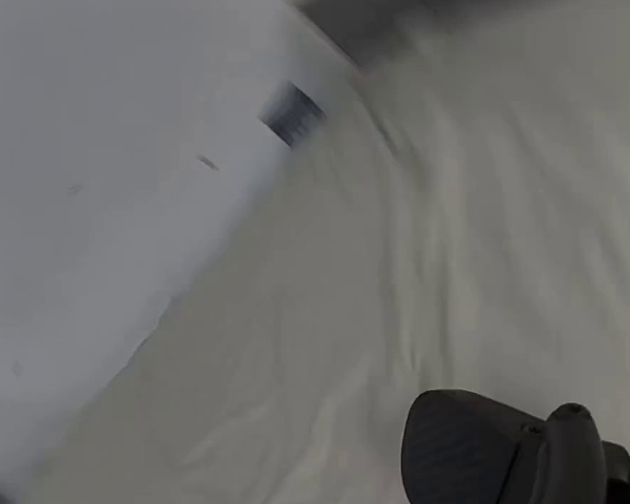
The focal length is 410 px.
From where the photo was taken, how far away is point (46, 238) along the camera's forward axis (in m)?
1.077

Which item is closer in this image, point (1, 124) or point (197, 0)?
point (1, 124)

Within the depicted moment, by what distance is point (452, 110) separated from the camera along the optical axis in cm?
55.1

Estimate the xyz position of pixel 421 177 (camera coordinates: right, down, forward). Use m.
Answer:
(0.144, -0.093, 0.534)

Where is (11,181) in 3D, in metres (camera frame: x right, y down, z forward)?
(-0.928, -0.203, 0.996)

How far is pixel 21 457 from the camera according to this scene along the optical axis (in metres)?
1.162

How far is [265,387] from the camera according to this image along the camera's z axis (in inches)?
22.94

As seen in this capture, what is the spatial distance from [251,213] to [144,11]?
0.765m

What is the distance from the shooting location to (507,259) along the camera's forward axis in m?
0.381

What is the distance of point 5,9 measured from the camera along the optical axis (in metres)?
0.867

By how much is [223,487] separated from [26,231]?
1020mm

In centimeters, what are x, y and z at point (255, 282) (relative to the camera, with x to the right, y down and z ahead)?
(-11.6, 6.1, 81.0)

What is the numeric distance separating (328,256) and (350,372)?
0.213m

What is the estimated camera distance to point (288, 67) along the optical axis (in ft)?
4.291

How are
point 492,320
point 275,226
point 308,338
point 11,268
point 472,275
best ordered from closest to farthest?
point 492,320, point 472,275, point 308,338, point 275,226, point 11,268

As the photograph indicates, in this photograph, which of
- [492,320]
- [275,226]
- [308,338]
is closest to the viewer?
[492,320]

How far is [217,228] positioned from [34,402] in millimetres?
920

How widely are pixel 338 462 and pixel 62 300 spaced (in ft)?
3.631

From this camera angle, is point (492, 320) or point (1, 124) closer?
point (492, 320)

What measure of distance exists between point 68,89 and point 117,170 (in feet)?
1.033

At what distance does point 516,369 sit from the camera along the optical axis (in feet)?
1.046

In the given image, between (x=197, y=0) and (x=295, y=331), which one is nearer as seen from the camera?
(x=295, y=331)

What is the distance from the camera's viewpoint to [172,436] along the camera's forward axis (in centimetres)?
72.4
